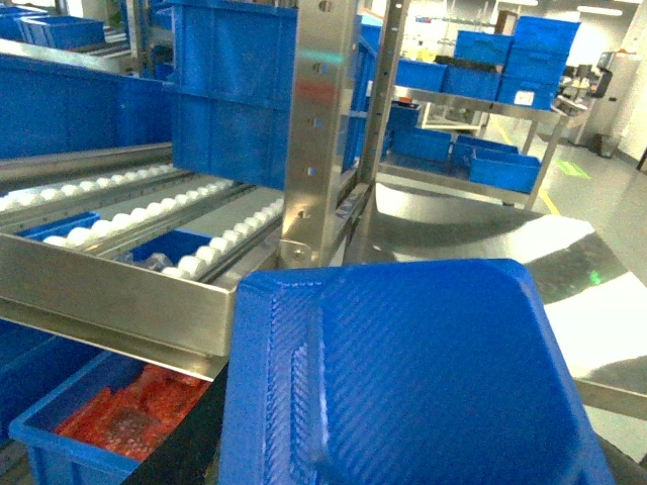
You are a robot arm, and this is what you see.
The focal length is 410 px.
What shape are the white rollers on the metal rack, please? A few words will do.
Small and round
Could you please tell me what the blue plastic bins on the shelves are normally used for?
They are normally used for storing and carrying items.
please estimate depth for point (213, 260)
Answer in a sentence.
The z-distance from the camera to point (213, 260) is 49.1 cm.
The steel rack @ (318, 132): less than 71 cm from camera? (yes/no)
yes
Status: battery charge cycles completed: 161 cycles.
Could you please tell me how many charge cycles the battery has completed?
161 cycles
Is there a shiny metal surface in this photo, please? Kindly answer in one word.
Yes
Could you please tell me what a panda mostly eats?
A panda mostly eats bamboo.
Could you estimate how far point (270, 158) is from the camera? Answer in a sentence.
Point (270, 158) lies at roughly 80.7 cm from the camera.
